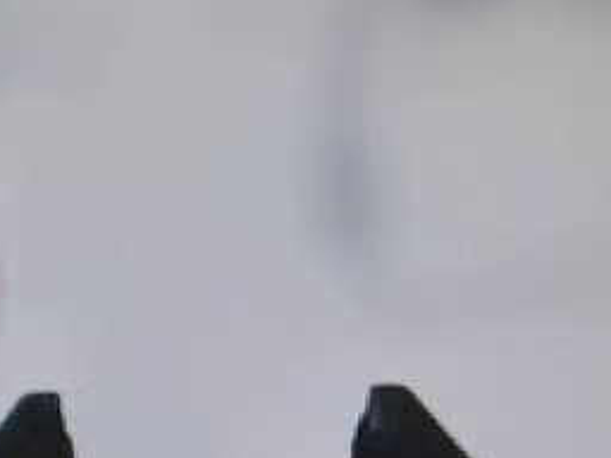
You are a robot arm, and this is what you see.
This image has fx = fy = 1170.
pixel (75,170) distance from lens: 32.5cm
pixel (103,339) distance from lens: 32.6cm
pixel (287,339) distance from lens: 31.9cm
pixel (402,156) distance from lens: 31.1cm
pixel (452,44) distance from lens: 30.7cm
